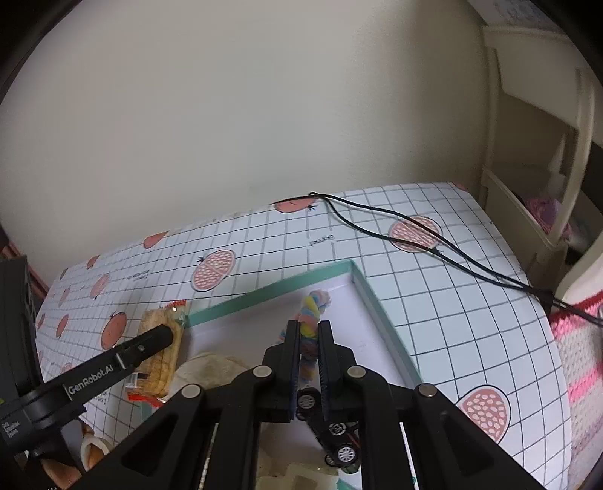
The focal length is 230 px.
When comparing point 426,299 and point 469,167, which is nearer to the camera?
point 426,299

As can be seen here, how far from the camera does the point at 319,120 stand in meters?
0.299

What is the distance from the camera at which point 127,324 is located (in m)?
0.258

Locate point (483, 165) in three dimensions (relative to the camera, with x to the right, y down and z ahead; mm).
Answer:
(335, -189, 310)

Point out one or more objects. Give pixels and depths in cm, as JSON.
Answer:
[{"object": "black toy car", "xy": [335, 433], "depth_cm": 11.4}, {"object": "shallow white tray", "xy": [271, 292], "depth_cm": 21.2}, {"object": "plain cream wall", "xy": [225, 112], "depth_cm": 28.4}]

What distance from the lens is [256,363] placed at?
189 millimetres

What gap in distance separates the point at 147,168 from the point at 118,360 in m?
0.394

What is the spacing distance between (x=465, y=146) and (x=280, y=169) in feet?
1.094

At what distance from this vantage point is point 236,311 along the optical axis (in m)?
0.215

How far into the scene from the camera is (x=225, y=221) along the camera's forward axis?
359 millimetres

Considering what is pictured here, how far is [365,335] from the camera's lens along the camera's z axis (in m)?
0.187

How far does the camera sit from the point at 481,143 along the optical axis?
0.285 m

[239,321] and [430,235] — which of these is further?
[430,235]

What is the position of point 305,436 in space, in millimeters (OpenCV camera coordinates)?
(0, 128, 139)

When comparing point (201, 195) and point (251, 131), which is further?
point (201, 195)

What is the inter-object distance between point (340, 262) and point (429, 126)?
28.9 cm

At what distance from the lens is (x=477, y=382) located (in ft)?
0.434

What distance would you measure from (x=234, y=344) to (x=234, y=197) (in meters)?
0.275
